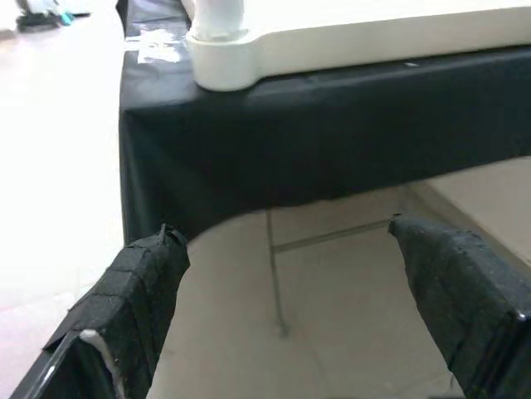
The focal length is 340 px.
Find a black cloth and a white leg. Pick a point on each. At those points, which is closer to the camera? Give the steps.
Black cloth: pixel (209, 157), depth ≈ 28.5 cm
White leg: pixel (218, 18), depth ≈ 24.1 cm
Comparison: 24.1 < 28.5
Closer: white leg
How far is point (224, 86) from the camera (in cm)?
27.1
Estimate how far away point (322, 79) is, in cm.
29.9
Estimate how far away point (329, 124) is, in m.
0.309
